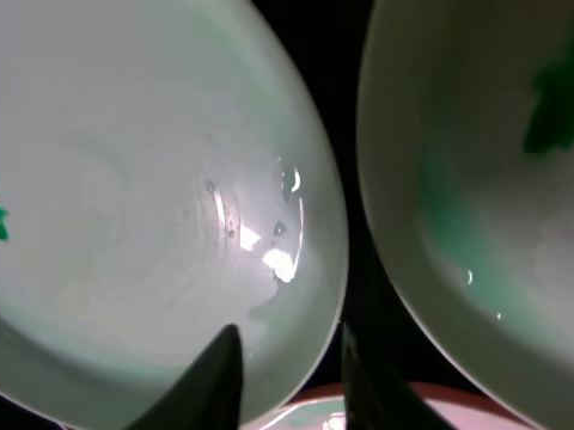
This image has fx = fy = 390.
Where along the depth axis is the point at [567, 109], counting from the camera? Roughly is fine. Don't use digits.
Nine centimetres

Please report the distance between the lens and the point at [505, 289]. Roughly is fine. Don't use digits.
Eleven centimetres

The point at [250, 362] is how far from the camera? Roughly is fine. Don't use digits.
Fourteen centimetres

